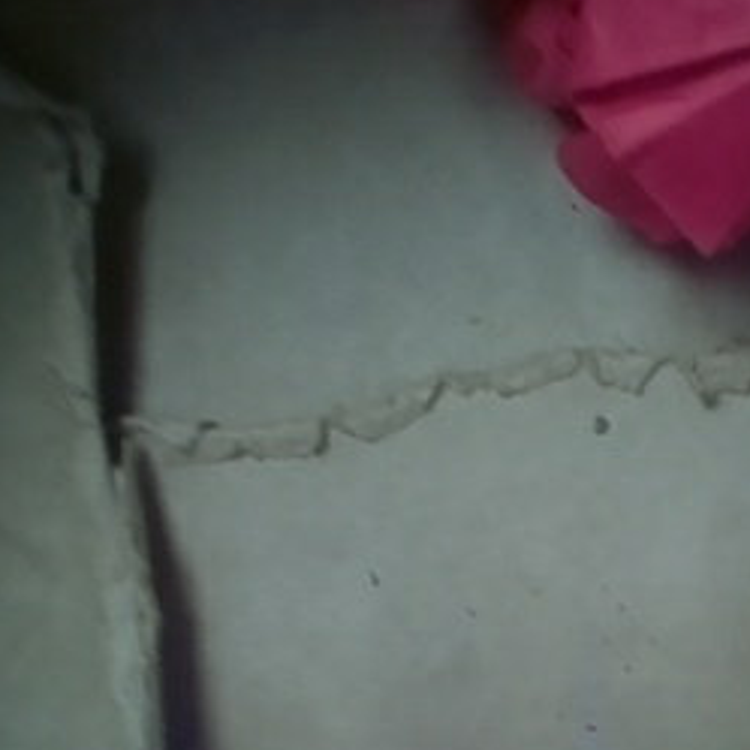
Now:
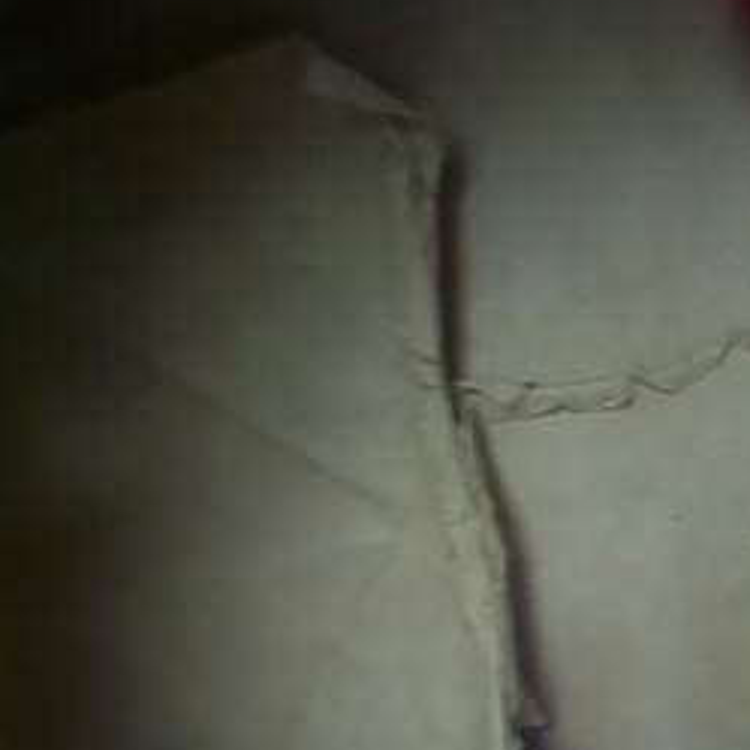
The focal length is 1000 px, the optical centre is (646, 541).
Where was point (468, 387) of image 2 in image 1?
[136, 424]
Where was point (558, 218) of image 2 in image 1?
[250, 234]
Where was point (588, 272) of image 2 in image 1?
[282, 298]
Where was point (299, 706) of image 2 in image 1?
out of view
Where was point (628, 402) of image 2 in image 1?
[320, 448]
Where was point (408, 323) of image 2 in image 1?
[66, 349]
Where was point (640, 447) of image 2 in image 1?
[335, 501]
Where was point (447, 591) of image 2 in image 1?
[108, 660]
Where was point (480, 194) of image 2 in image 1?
[162, 202]
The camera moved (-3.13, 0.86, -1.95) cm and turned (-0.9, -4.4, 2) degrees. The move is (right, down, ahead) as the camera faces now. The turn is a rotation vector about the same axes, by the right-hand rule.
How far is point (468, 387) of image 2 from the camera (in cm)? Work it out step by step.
Match in image 1: (136, 424)
Lens distortion: too large to triangulate
Estimated depth ≈ 15.9 cm
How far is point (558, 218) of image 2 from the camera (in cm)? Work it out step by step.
Match in image 1: (250, 234)
Lens distortion: too large to triangulate
Estimated depth ≈ 15.7 cm
